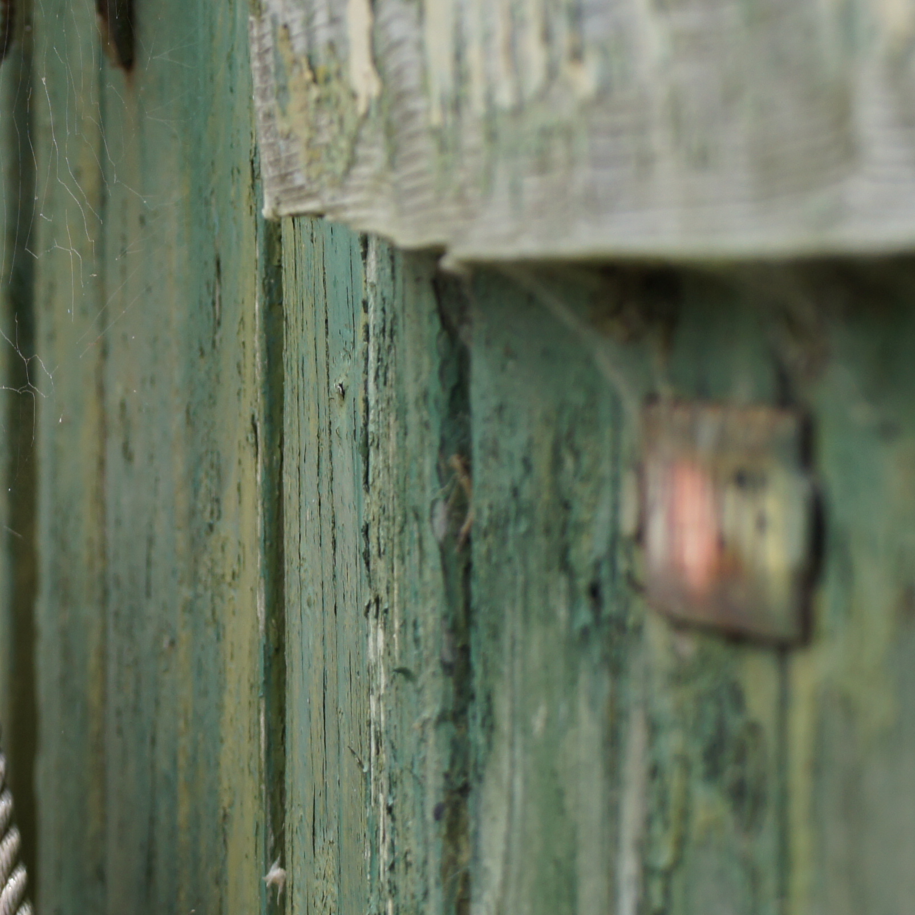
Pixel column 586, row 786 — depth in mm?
601mm
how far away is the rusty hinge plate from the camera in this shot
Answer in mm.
562mm
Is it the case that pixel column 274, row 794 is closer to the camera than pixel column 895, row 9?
No
